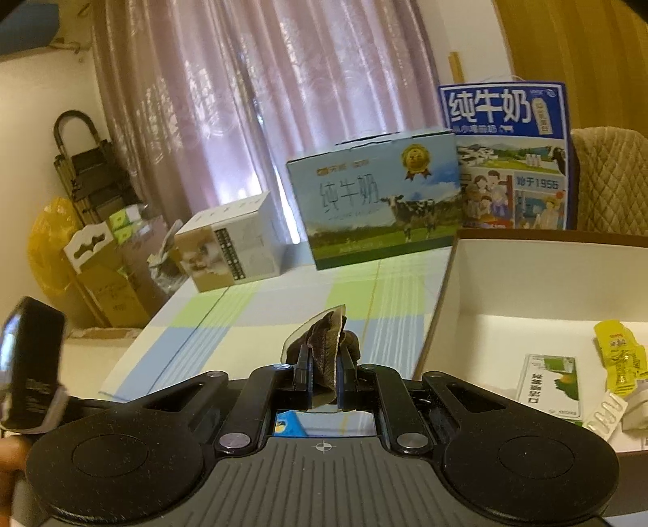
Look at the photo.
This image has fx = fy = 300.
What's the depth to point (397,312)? The depth is 402 millimetres.
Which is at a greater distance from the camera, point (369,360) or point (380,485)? Point (369,360) is the more distant one.
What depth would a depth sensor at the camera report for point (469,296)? 341 millimetres, roughly.
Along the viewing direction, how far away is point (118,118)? Approximately 1398 millimetres.
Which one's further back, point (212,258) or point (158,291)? Point (158,291), it's more distant.
